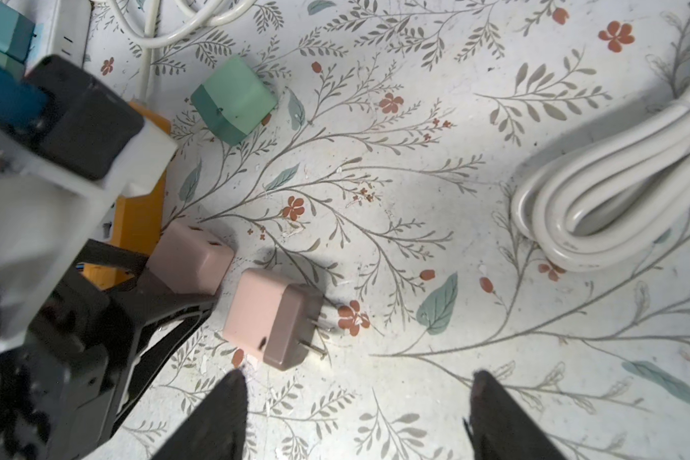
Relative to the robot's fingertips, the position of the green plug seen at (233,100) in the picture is higher.
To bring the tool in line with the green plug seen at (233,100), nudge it left.
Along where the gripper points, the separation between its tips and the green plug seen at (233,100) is 16.7 centimeters.
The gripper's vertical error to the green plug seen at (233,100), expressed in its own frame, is 4.0 centimeters up.
